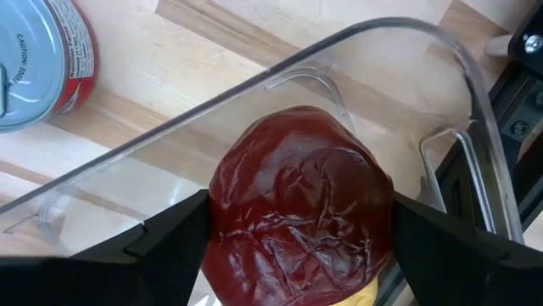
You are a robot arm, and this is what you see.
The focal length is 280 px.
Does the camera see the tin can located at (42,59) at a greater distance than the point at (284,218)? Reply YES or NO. YES
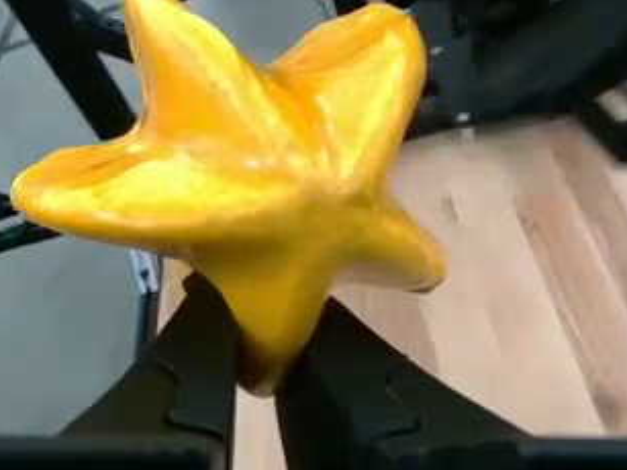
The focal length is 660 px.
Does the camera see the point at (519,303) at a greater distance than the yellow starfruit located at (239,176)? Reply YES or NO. YES
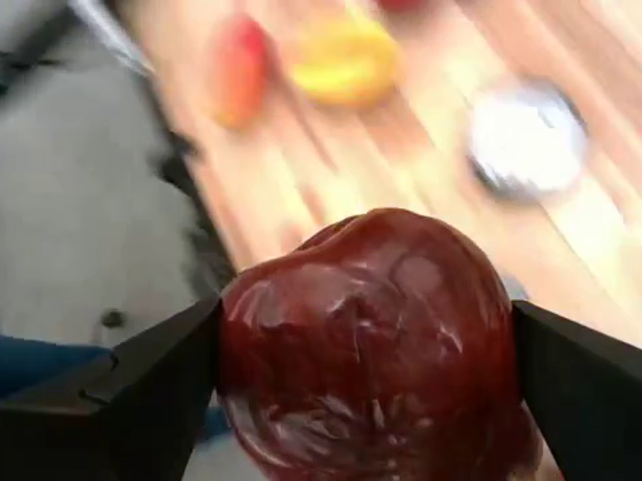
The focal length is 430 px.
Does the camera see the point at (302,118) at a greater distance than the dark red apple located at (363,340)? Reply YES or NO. YES
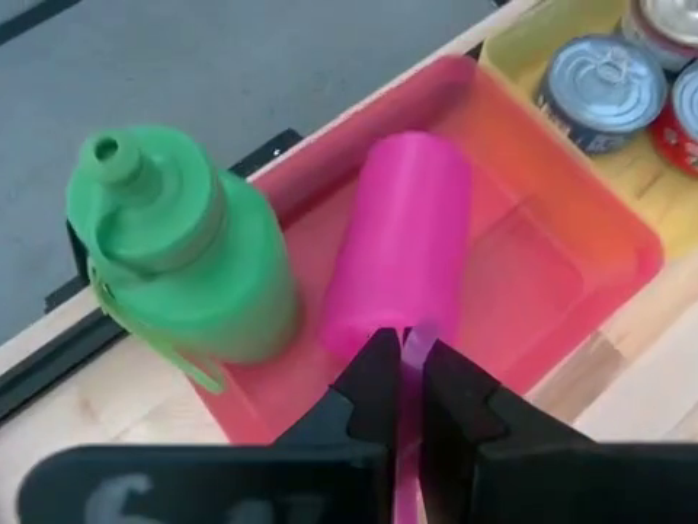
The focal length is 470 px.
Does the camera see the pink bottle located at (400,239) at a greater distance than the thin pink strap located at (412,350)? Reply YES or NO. YES
